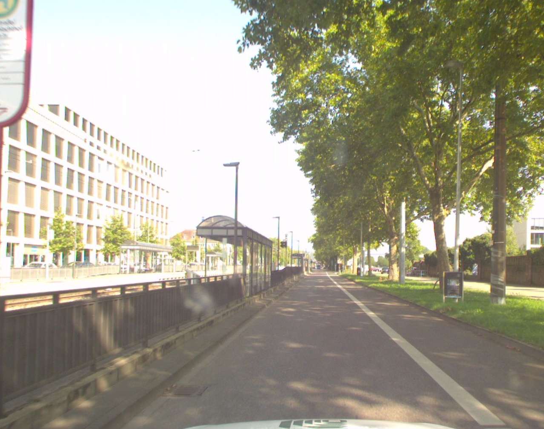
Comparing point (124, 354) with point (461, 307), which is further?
point (461, 307)

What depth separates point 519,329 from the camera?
7652mm

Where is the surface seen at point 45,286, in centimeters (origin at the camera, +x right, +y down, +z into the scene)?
(-1089, 354, 2083)

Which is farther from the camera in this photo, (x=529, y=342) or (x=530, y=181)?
(x=530, y=181)

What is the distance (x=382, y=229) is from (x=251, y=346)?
43.1m

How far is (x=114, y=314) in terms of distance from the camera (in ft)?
17.3

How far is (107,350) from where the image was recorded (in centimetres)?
505

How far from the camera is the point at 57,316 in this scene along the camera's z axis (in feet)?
29.3

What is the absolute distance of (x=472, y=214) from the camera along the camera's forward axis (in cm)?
3543

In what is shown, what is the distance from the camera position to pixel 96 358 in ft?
15.6

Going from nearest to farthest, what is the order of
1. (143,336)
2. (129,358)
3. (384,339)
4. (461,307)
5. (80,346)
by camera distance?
1. (80,346)
2. (129,358)
3. (143,336)
4. (384,339)
5. (461,307)

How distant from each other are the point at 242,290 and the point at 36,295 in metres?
11.9

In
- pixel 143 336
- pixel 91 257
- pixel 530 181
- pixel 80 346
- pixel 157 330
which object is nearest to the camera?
pixel 80 346

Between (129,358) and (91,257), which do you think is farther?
(91,257)

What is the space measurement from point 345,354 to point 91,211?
68.6 metres

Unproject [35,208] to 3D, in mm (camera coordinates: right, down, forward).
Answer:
(-29355, -442, 55174)

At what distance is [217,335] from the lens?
27.4 feet

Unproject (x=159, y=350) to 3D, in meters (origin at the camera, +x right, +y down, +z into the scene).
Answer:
(-1.70, 2.07, 6.31)

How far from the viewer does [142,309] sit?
20.0 feet

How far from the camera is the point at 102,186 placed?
71598 millimetres

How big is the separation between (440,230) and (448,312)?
1129cm

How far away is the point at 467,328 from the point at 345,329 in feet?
9.50

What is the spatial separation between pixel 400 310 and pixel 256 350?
24.7 feet
